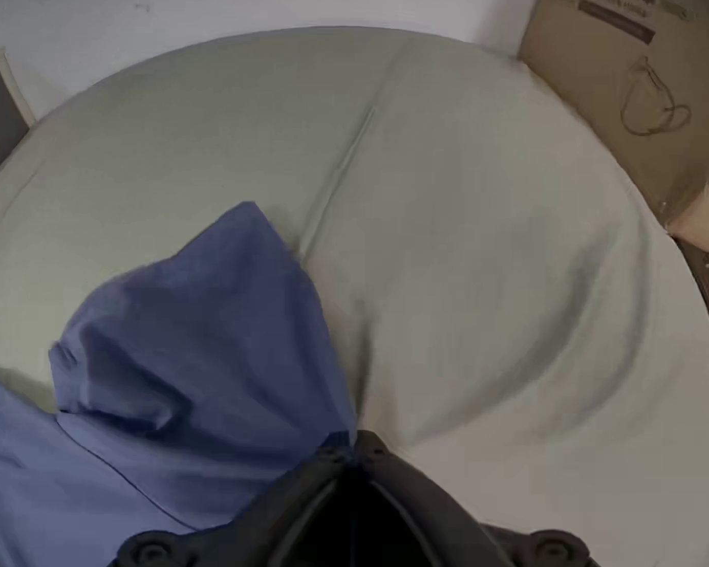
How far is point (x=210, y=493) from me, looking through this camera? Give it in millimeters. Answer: 93
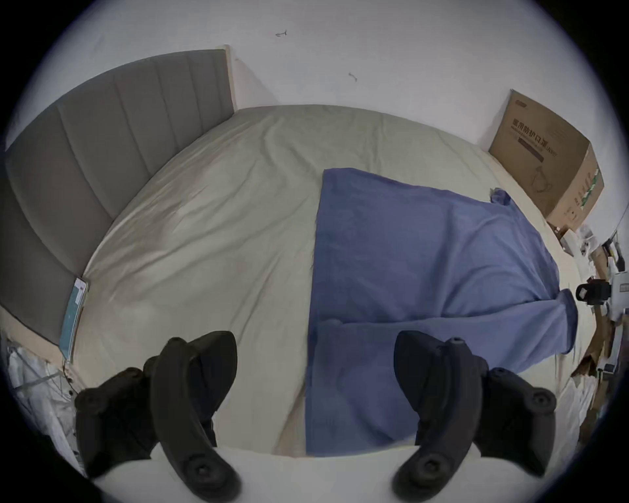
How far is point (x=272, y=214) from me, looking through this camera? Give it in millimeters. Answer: 253
